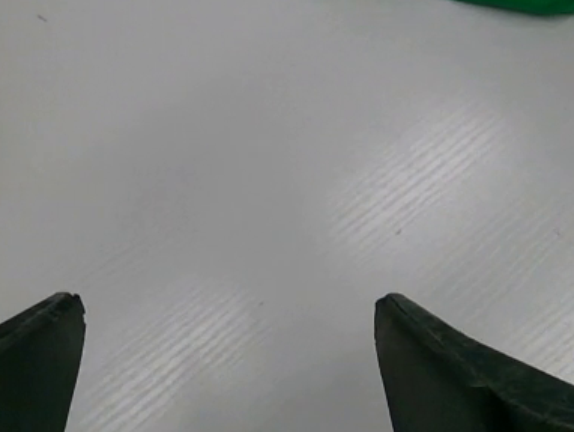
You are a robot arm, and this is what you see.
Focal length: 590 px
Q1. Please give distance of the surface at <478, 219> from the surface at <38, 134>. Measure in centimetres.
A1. 23.4 centimetres

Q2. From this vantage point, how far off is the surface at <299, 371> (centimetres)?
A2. 28.1 centimetres

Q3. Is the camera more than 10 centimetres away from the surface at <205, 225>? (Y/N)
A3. Y

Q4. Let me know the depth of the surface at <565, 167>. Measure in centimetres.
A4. 31.7 centimetres

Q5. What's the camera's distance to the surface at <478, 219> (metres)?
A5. 0.307 metres

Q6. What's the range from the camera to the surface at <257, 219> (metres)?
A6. 0.300 metres

